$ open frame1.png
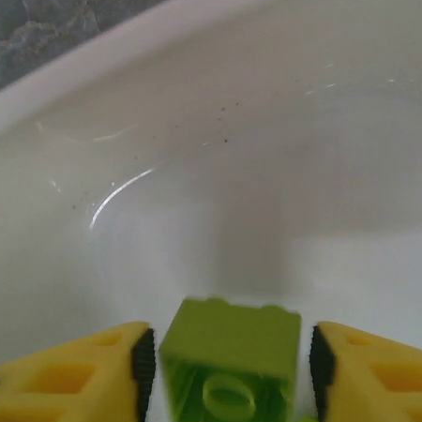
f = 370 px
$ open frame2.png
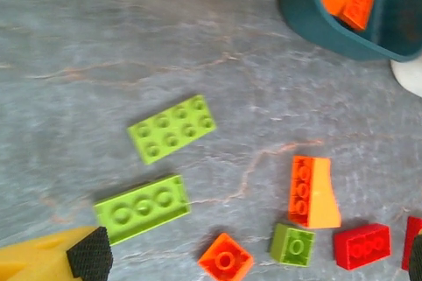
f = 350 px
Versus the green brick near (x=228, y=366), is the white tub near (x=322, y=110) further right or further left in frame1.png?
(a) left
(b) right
(b) right
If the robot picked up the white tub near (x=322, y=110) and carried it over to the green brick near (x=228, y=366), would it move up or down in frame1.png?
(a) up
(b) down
(b) down
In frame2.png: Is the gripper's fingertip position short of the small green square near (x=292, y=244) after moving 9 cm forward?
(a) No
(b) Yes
(b) Yes
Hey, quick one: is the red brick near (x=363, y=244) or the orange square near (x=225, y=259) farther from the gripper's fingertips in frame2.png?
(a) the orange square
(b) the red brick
(b) the red brick
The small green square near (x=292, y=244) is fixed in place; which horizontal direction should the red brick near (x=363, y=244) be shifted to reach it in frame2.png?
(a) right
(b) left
(b) left
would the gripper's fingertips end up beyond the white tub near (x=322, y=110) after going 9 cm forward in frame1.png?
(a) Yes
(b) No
(a) Yes
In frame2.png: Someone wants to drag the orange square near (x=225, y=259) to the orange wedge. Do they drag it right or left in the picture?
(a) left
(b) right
(b) right
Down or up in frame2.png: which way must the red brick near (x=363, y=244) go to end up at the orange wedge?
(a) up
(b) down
(a) up
